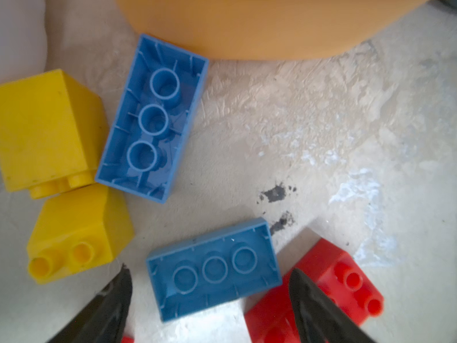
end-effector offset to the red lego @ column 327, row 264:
right 2.4 inches, up 0.1 inches, forward 0.2 inches
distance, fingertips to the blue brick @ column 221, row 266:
0.4 inches
